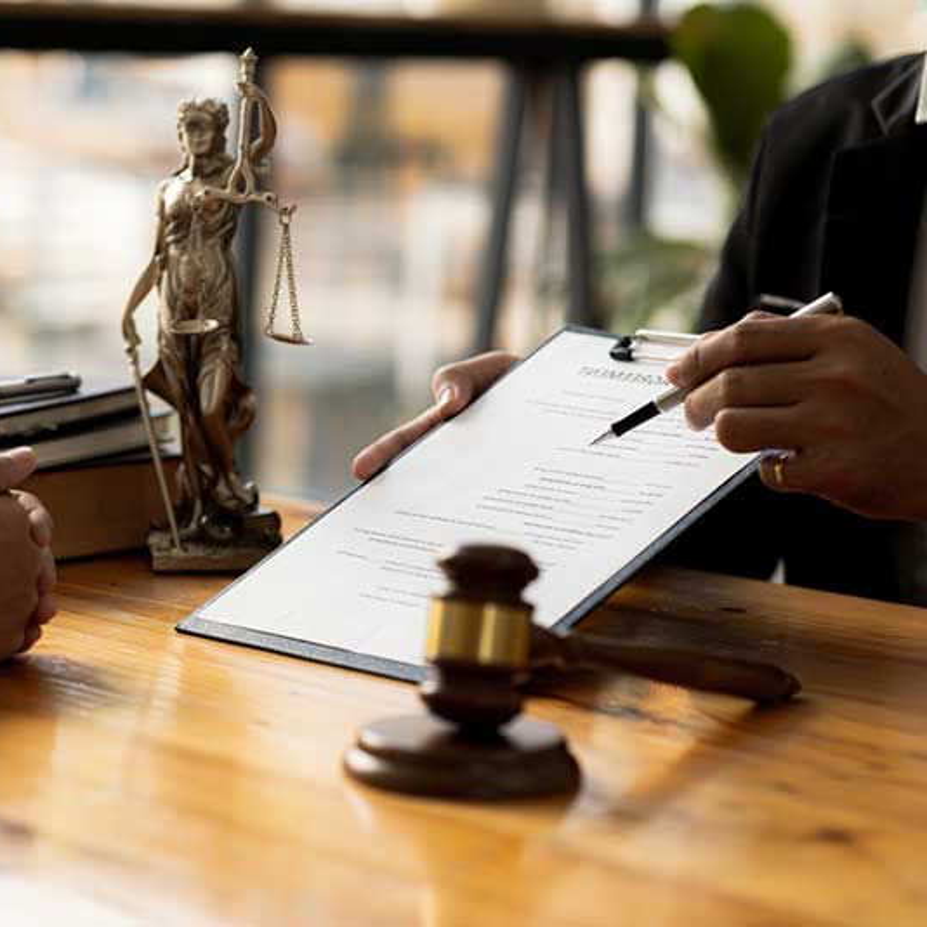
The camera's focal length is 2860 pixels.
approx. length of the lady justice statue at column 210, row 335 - 0.8 feet.
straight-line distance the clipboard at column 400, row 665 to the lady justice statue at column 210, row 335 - 0.8 feet.
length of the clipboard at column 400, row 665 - 0.9 feet.
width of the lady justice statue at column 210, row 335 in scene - 0.3 feet.
